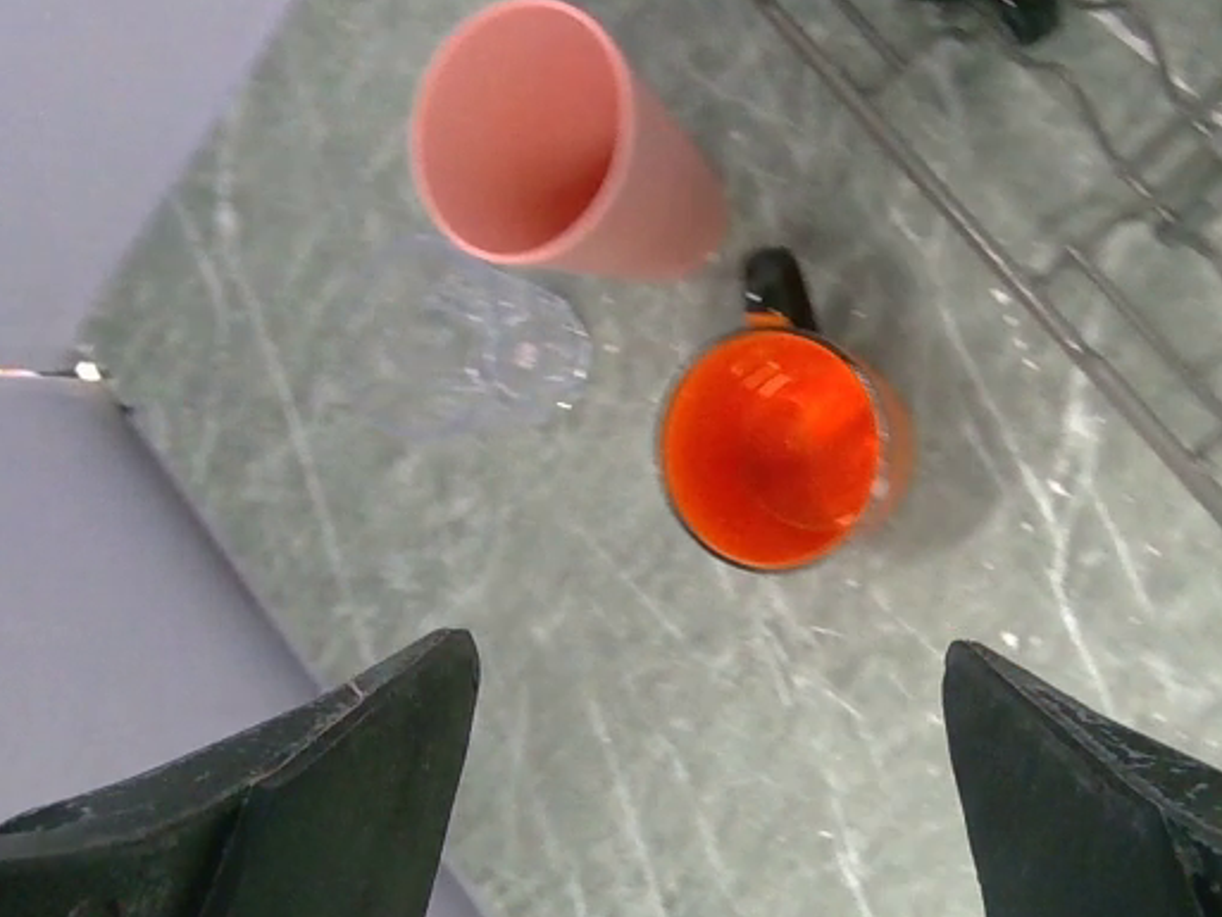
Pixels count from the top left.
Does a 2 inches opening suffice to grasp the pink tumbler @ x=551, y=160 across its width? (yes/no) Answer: no
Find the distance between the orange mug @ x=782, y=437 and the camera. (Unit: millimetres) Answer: 418 millimetres
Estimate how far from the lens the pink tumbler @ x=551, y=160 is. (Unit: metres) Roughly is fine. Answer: 0.39 metres
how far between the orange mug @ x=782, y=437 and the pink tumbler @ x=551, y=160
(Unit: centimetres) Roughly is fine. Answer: 15 centimetres
